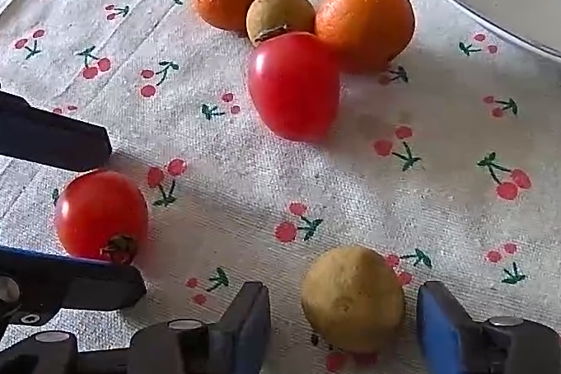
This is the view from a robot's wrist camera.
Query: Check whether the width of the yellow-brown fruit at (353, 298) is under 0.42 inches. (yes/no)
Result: no
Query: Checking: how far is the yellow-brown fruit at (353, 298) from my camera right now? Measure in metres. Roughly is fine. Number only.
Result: 0.14
